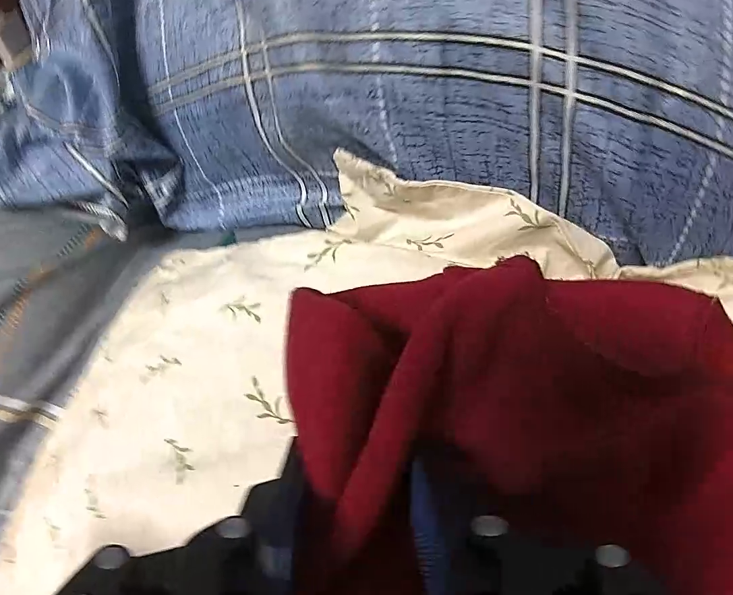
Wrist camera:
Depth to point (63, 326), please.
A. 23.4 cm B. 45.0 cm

A

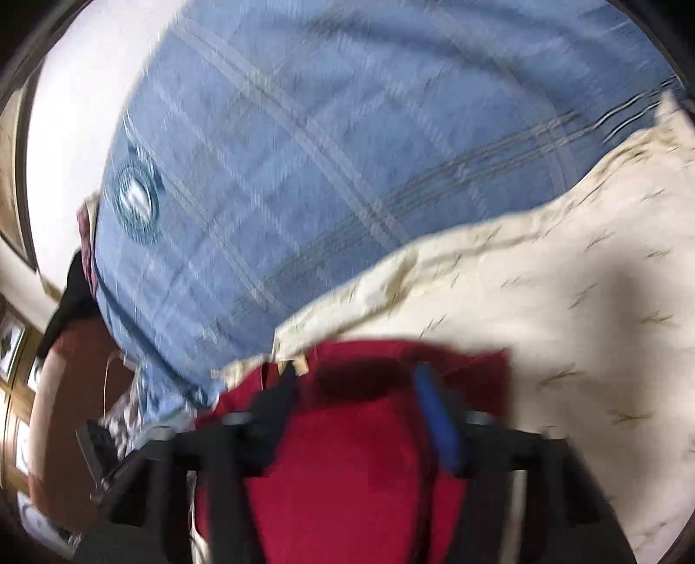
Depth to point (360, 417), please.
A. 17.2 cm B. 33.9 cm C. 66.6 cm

A

